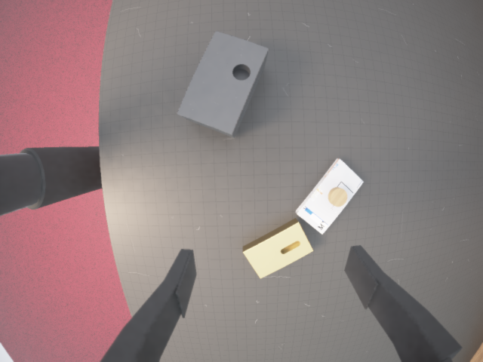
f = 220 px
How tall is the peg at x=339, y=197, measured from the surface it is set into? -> 0.3 in
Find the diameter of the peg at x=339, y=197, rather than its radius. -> 0.8 in
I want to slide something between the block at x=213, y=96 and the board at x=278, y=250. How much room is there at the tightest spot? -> 4.2 in
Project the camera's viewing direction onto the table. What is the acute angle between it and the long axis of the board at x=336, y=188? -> 33°
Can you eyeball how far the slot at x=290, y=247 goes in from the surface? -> 0.3 in
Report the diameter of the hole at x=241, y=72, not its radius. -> 0.6 in
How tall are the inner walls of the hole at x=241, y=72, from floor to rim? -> 0.5 in
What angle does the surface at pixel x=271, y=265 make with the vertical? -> 90°
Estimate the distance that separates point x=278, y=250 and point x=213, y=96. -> 6.4 in
